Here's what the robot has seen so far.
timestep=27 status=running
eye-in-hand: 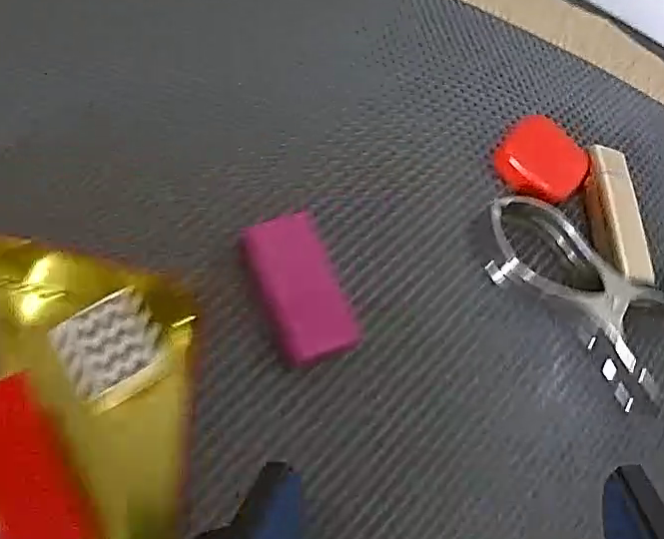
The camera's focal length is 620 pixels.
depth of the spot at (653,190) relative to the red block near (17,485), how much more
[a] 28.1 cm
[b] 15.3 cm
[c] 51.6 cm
b
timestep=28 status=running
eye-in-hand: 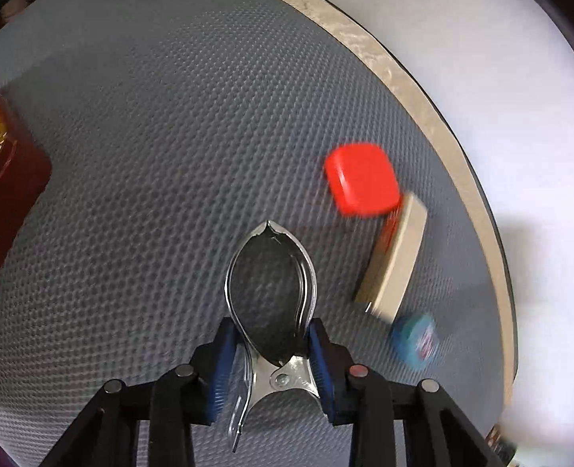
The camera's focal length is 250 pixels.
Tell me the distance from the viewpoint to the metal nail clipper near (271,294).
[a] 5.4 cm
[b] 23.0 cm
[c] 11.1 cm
c
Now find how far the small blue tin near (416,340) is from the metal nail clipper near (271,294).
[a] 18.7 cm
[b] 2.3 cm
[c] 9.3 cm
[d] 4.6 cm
c
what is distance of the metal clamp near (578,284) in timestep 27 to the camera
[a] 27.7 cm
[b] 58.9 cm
a
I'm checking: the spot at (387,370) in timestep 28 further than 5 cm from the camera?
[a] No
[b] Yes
b
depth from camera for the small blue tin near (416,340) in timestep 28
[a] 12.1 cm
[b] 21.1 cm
a
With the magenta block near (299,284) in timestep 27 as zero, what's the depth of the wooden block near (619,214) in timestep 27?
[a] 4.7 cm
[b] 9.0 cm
a
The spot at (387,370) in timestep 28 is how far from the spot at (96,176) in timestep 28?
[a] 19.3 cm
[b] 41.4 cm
a
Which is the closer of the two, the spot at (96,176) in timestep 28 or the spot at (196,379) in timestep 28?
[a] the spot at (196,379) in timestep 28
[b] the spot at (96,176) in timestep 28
a
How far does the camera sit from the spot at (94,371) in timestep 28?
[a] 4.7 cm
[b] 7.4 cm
b
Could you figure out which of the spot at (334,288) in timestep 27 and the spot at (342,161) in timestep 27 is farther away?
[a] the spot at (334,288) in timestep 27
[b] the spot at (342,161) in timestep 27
b
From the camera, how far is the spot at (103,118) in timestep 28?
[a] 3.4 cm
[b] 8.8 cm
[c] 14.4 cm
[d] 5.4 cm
b
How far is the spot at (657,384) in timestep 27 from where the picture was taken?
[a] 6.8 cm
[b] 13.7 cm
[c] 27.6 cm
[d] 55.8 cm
c
